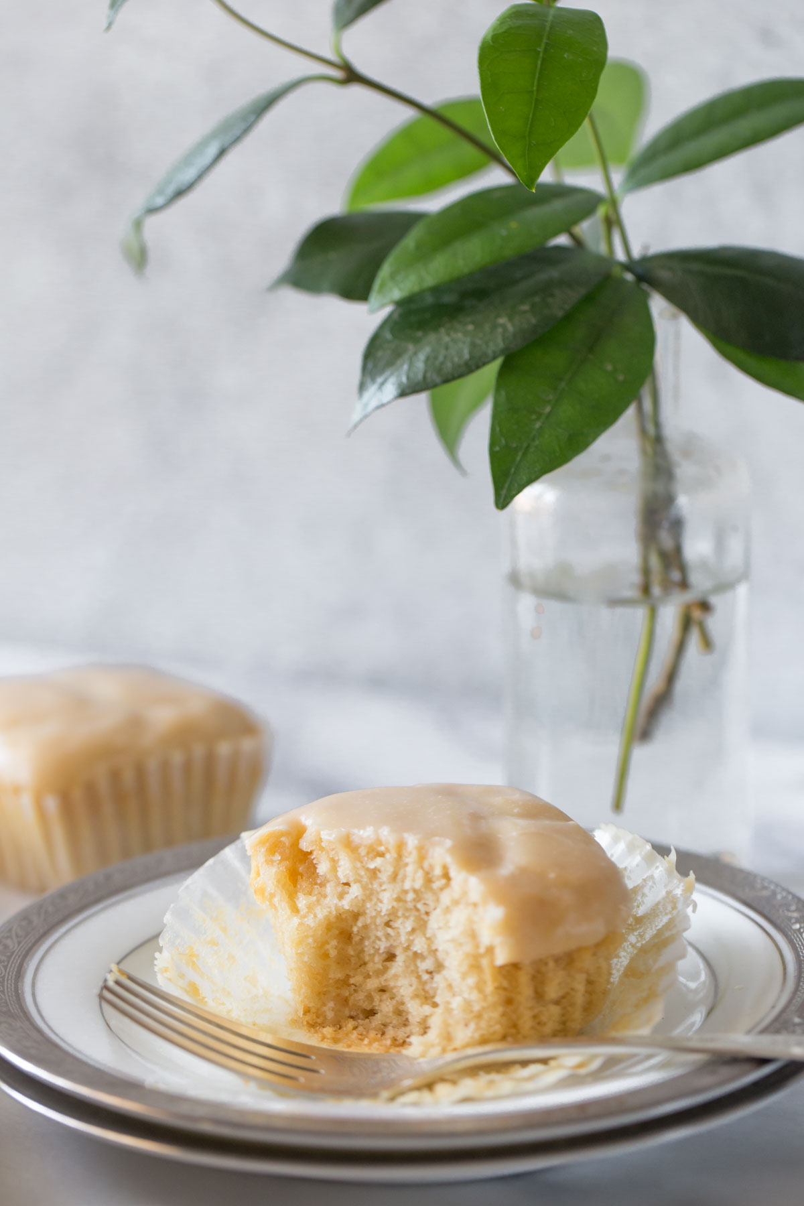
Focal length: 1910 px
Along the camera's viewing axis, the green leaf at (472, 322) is 39.0 centimeters out.
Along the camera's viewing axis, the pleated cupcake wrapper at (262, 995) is 37.5 centimeters out.
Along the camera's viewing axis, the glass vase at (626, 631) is 44.8 centimeters out.
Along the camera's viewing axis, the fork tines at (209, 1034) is 34.3 centimeters out.
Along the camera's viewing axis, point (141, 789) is 48.3 centimeters out.
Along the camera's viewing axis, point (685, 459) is 44.9 centimeters out.
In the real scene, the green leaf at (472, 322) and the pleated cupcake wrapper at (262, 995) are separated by 14.2 centimeters, point to point.
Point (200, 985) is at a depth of 37.0 centimeters.
